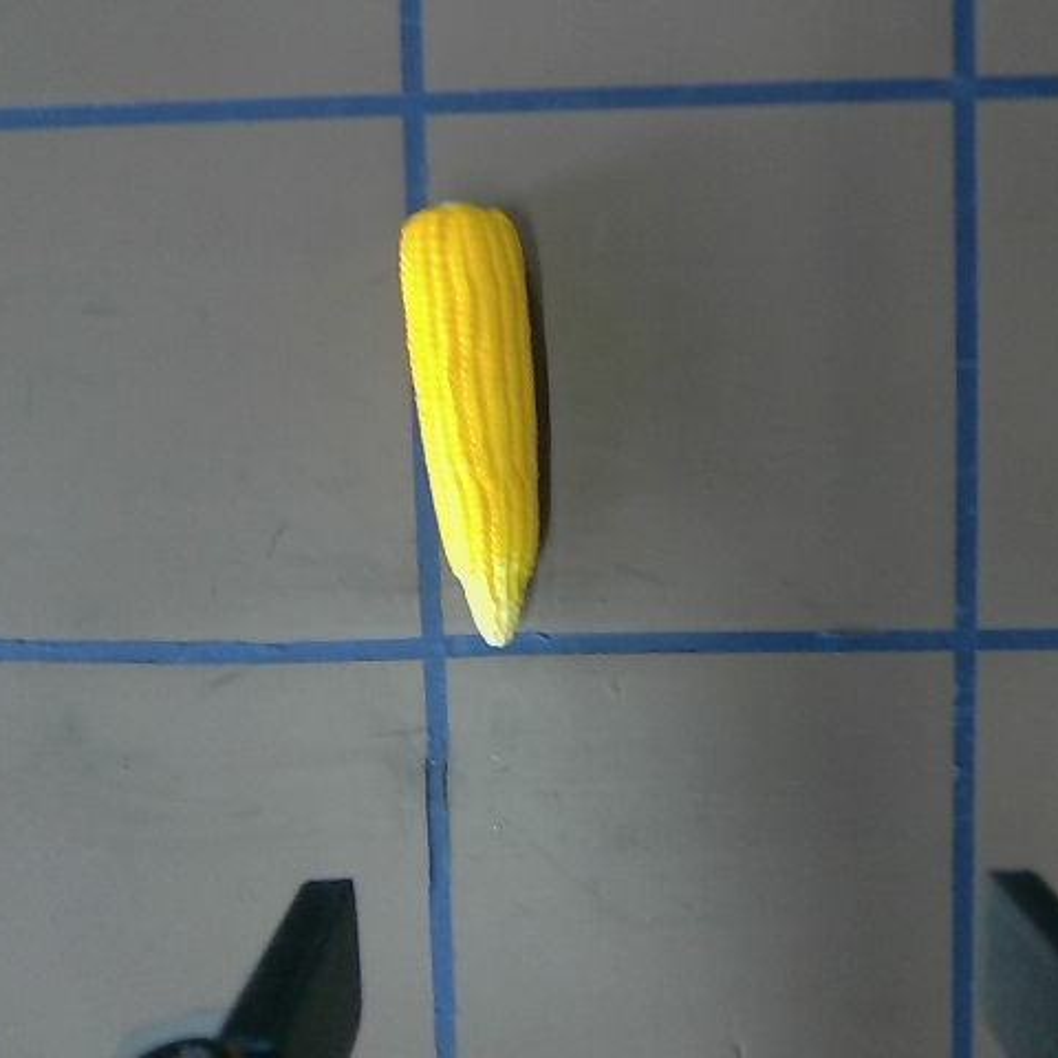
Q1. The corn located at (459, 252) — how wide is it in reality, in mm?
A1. 47

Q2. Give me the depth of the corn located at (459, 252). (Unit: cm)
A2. 41.4

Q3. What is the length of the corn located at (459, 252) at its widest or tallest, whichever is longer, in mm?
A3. 185

